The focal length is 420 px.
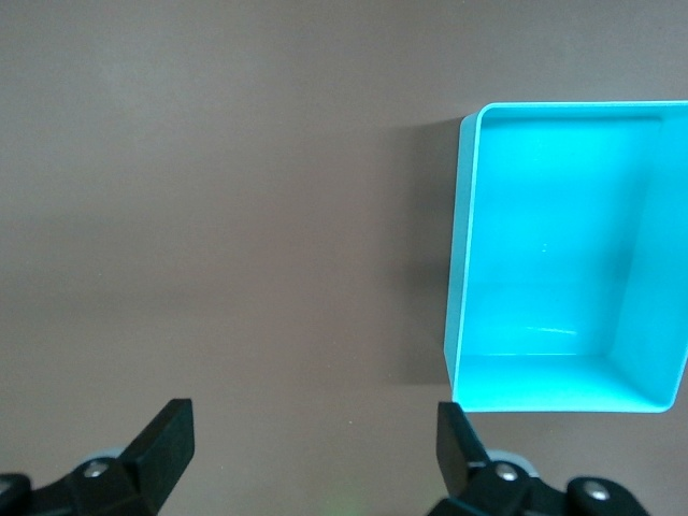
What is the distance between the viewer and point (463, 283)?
0.40m

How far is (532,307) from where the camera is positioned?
51.9 cm

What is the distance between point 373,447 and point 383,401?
79mm

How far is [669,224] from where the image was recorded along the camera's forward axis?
1.440 feet

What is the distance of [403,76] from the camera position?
442 millimetres

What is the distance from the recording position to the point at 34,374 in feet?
1.86

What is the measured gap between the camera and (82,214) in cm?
49.6

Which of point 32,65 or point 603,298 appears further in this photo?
point 603,298

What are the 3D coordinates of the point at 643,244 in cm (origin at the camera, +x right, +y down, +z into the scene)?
(34.2, -1.7, 47.5)

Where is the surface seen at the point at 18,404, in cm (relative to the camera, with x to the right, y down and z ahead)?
(-46.3, 20.5, 58.3)

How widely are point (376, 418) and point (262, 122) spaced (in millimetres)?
412

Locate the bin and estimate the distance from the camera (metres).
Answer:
[460,268], 0.419 metres

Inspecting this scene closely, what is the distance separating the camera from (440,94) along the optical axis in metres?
0.45

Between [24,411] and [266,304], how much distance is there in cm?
39.4

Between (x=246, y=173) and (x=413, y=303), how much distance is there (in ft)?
0.83

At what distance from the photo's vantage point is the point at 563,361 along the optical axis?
52.4cm

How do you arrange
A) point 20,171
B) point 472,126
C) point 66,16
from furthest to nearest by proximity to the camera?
point 20,171, point 66,16, point 472,126

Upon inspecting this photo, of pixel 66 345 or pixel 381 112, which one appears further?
pixel 66 345
